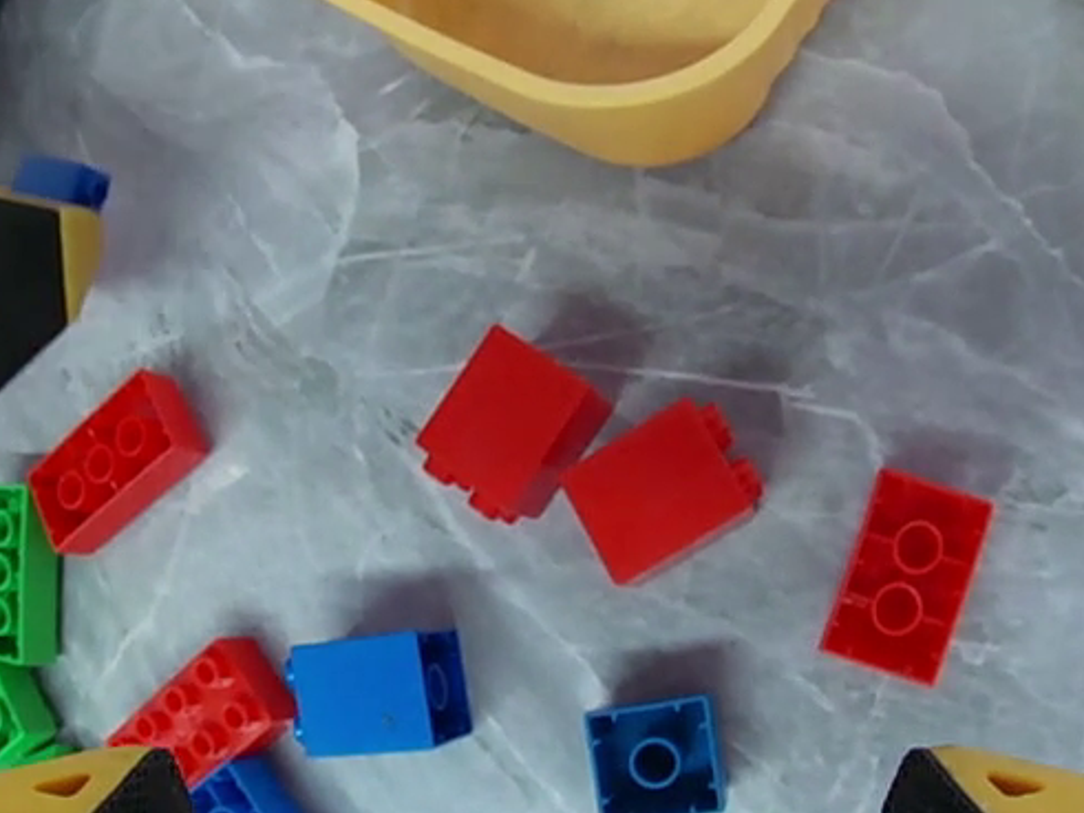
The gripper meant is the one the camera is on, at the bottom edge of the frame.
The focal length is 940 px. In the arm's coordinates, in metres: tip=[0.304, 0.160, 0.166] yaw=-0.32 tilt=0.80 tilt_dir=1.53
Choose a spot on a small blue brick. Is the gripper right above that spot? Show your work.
Small blue brick: pixel (656, 758)
Where the gripper would land: (690, 693)
Offset right in the image: about -0.009 m
Offset up in the image: about -0.018 m
Image right, in the arm's axes = (cos(yaw), sin(yaw)) = (cos(-0.32), sin(-0.32)) = (0.949, -0.315)
Image up, in the arm's axes = (-sin(yaw), cos(yaw)) = (0.315, 0.949)
Move = offset right * image right + offset up * image up = -0.009 * (0.949, -0.315) + (-0.018) * (0.315, 0.949) = (-0.014, -0.014) m
Target = tip + move = (0.304, 0.160) + (-0.014, -0.014) = (0.290, 0.146) m
Distance to move = sqrt((-0.014)^2 + (-0.014)^2) = 0.01980 m
Lined up (within 0.02 m)? 0.01980 < 0.02, so yes
